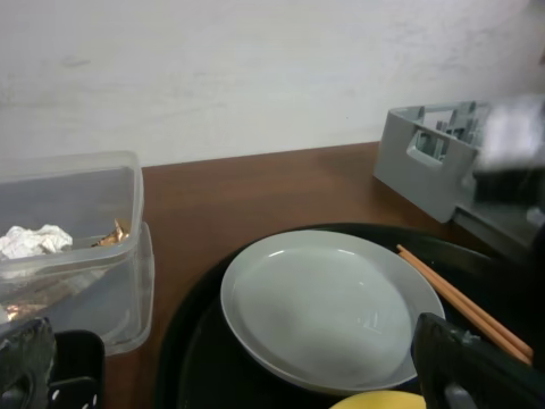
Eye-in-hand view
Give a pixel on a plate, and its distance along the optical axis in meters. Not visible? Then just say 'missing'.

321,307, 0.34 m

